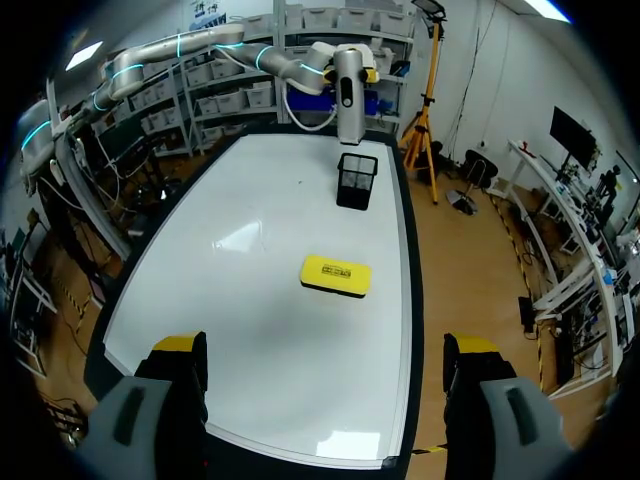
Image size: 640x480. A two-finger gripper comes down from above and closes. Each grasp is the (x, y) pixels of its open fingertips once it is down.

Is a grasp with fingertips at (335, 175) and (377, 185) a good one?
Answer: Yes

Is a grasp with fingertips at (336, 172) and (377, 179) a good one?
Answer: Yes

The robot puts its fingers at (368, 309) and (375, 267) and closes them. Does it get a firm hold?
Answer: No

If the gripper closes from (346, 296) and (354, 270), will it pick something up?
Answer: No

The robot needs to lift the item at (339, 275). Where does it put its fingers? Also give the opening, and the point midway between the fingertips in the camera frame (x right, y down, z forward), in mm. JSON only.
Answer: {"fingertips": [[336, 305], [342, 259]], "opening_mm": 89, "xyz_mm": [24, 60, 344]}

